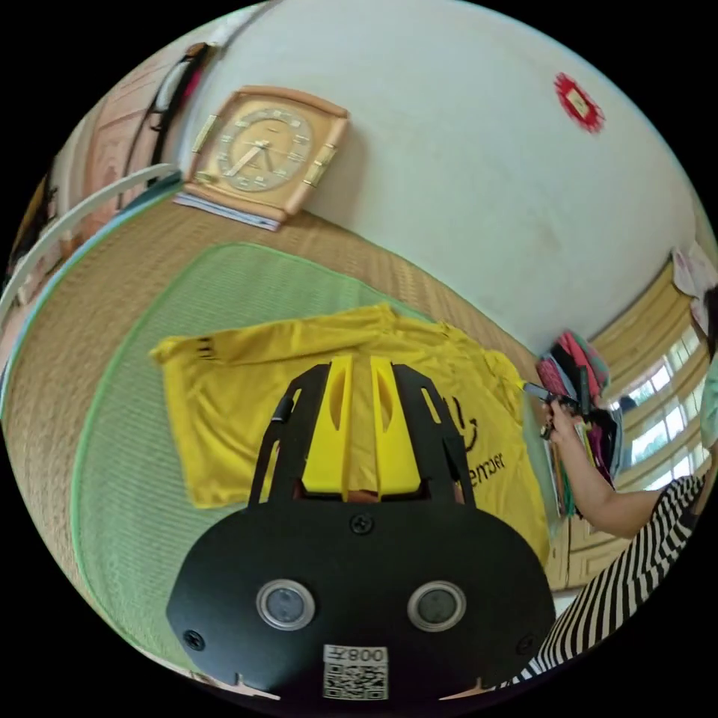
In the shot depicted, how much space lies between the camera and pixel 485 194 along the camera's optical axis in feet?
1.370

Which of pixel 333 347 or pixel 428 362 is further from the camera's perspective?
pixel 428 362

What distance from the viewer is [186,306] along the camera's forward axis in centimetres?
21.9

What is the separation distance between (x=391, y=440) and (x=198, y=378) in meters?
0.219

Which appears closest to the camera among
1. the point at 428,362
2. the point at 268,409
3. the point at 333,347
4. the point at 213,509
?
the point at 213,509

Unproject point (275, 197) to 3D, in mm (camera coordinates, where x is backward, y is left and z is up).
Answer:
(-371, 202, 393)

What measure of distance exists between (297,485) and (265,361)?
205 mm

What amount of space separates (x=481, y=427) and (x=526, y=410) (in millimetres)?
352

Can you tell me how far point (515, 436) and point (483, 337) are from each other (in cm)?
33.8

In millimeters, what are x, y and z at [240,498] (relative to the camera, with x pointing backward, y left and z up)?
(-151, 112, -121)

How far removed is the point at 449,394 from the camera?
37.5cm

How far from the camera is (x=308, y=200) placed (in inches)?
18.53

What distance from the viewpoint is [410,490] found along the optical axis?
0.199 feet

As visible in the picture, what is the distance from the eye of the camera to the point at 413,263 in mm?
632

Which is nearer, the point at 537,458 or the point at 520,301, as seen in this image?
the point at 537,458

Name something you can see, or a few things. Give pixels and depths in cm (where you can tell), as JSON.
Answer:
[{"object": "yellow t-shirt", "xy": [247, 404], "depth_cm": 20.0}, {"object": "ribbed green mat", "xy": [134, 464]}]

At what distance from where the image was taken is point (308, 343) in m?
0.279

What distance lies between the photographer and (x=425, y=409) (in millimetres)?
87
